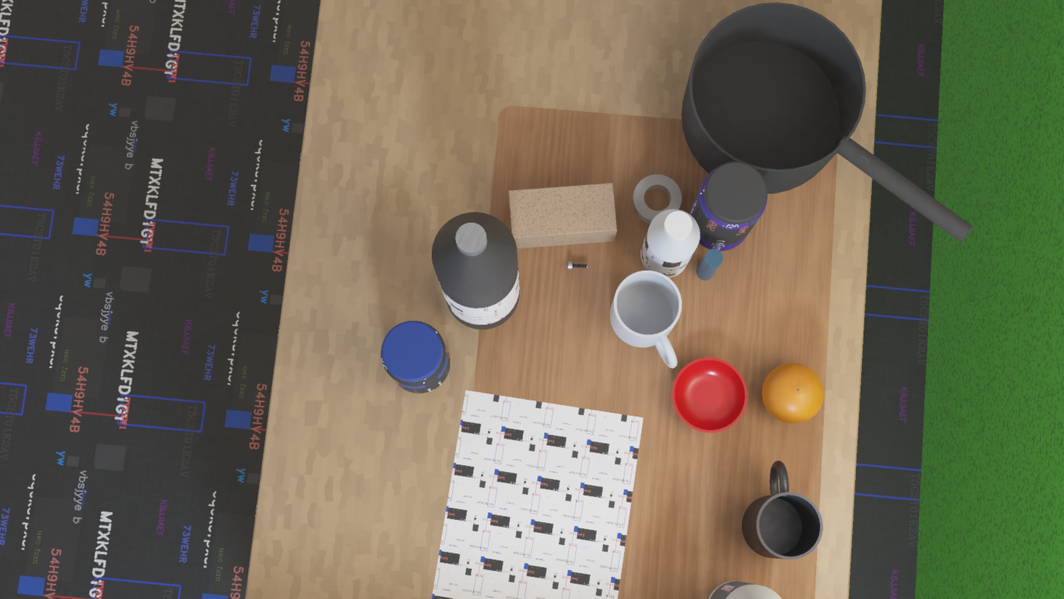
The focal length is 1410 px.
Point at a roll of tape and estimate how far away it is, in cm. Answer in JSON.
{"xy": [652, 184], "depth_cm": 167.7}
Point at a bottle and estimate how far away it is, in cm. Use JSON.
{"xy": [477, 269], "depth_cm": 140.5}
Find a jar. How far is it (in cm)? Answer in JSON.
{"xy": [416, 356], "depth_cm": 154.8}
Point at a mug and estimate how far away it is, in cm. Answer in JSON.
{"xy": [647, 312], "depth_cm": 166.7}
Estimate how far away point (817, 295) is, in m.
1.674
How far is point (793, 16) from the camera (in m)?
1.637
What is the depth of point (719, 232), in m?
1.588
